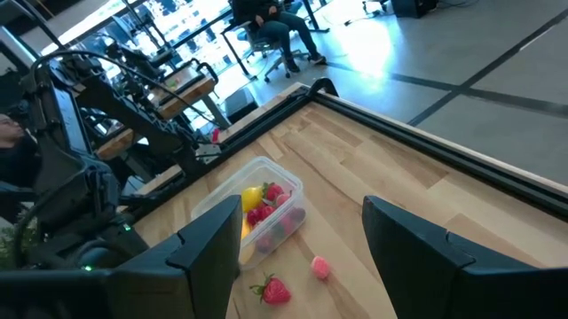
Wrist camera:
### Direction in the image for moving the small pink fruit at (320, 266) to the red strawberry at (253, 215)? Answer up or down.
up

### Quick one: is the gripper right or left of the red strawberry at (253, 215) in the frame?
right

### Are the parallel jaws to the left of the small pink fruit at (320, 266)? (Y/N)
Y

